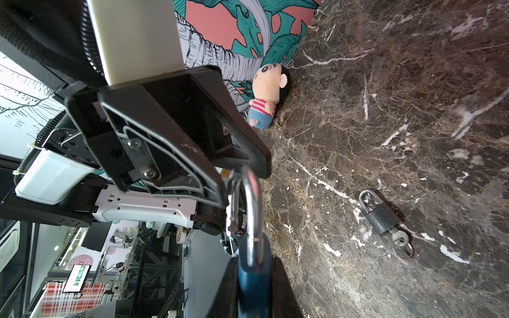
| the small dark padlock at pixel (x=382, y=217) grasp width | 3 cm |
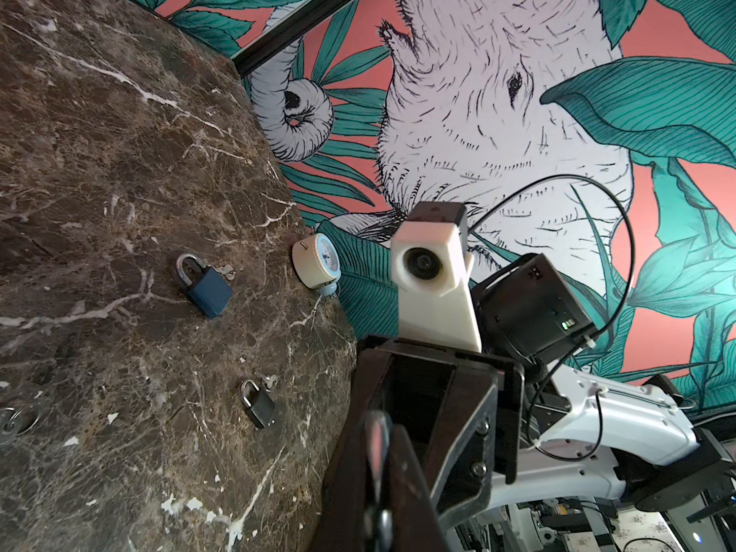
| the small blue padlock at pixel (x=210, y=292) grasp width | 4 cm |
